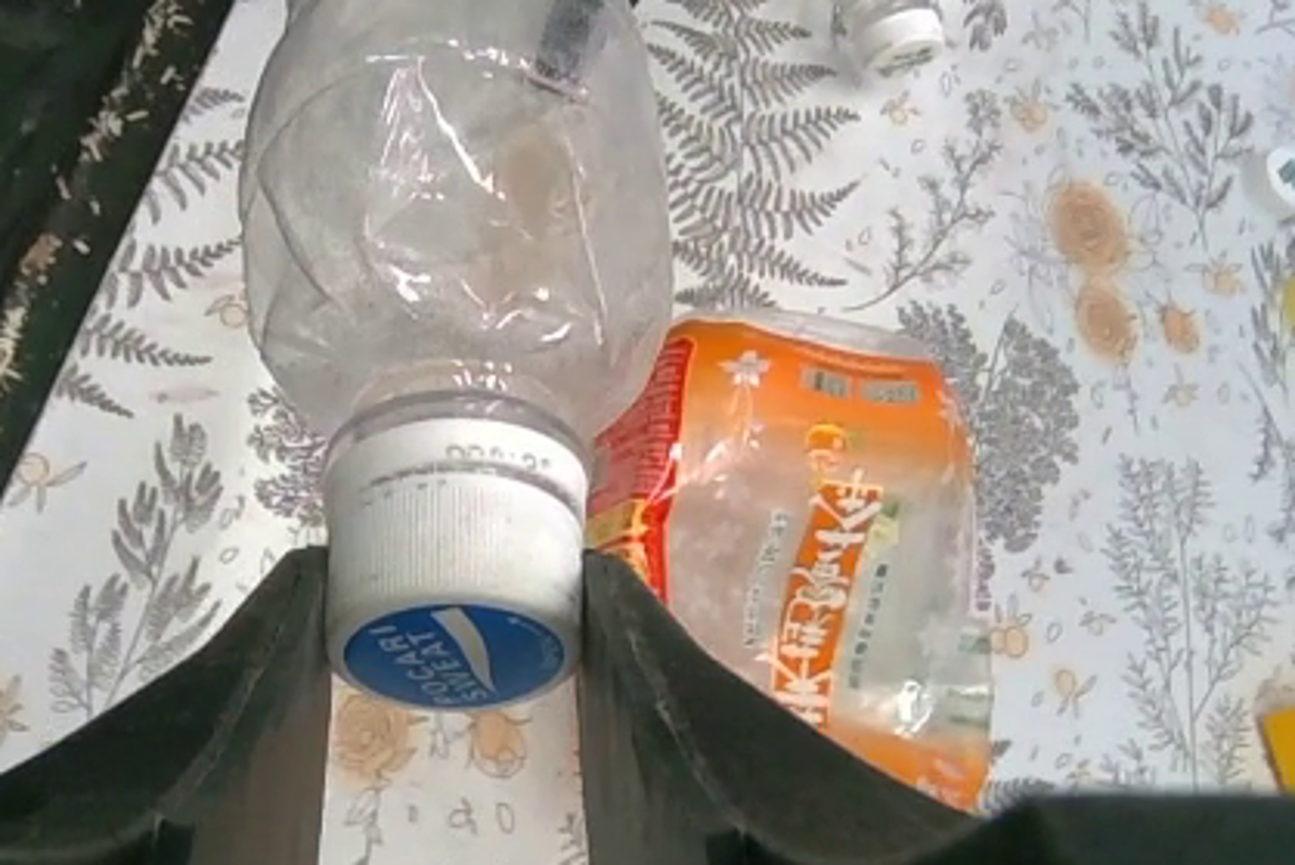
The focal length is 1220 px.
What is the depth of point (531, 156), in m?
0.16
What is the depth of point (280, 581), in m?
0.13
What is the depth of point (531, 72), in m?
0.16
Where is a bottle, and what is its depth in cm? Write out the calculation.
Position in the image: (453, 150)
Edges: (241, 198), (662, 175)
Size in the image = √((662 - 241)² + (198 - 175)²) = 422 px
Actual size ≈ 5.8 cm
Depth = focal length × actual size / size in the image = 1220 × 5.8 / 422 = 16.8 cm
